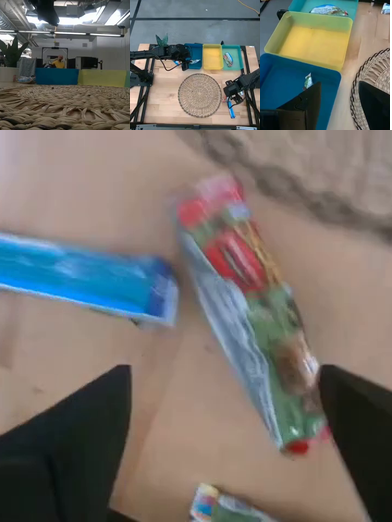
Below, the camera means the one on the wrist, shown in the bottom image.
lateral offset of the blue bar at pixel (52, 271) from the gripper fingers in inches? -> The lateral offset of the blue bar at pixel (52, 271) from the gripper fingertips is 3.0 inches left.
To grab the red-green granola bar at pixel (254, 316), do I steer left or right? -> In the photo, the red-green granola bar at pixel (254, 316) is found to the right of the gripper.
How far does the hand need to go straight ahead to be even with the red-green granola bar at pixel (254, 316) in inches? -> Measured along the approach axis, the fingertips are short of the red-green granola bar at pixel (254, 316) by 1.9 inches.
